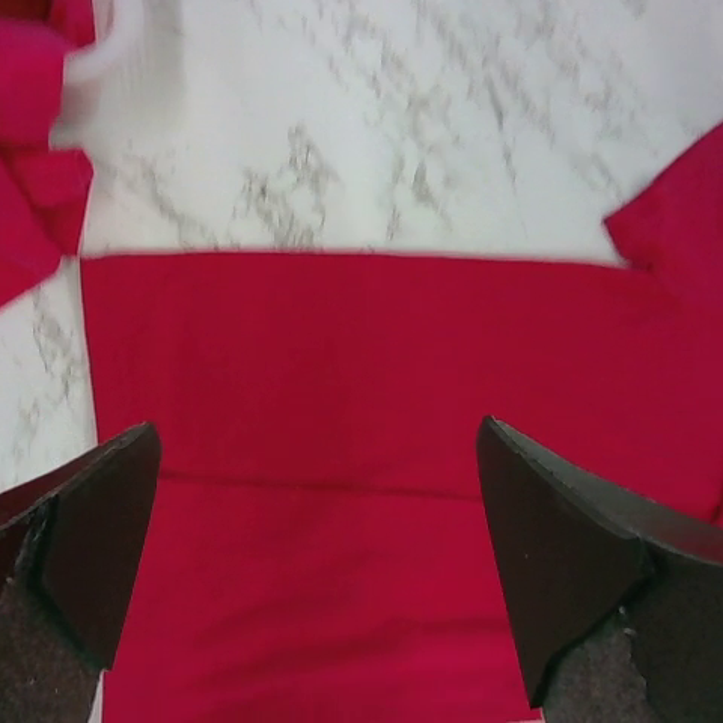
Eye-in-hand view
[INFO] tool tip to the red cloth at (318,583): 0.229 m
